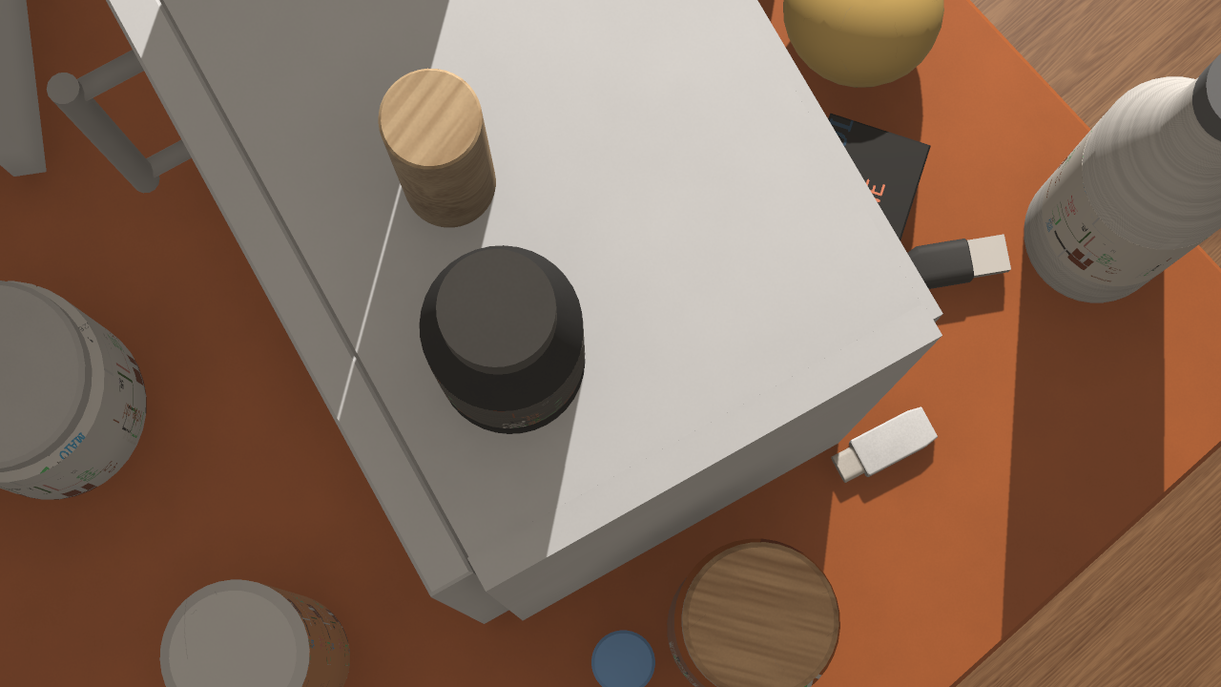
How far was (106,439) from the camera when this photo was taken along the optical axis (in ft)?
2.829

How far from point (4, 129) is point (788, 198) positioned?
1.219 feet

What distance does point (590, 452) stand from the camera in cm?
63.1

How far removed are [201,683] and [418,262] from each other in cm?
21.3

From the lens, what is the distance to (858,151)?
0.906 m

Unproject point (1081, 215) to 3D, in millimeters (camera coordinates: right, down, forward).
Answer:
(179, -49, 833)

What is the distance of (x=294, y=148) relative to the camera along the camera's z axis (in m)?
0.644

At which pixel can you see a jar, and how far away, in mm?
(754, 618), 786 mm

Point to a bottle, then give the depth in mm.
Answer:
(505,338), 545 mm

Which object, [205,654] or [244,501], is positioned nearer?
[205,654]

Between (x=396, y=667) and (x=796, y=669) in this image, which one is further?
(x=396, y=667)

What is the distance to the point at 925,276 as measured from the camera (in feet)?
2.998

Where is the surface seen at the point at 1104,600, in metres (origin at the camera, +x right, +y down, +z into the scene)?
(0.356, 0.185, 1.576)

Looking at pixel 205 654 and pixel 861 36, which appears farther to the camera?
pixel 861 36

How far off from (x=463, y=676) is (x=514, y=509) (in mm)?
291

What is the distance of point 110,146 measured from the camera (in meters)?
0.784

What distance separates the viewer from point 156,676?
0.902 meters

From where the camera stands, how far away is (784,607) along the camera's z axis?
78.7cm

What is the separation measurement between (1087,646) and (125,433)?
2.924ft
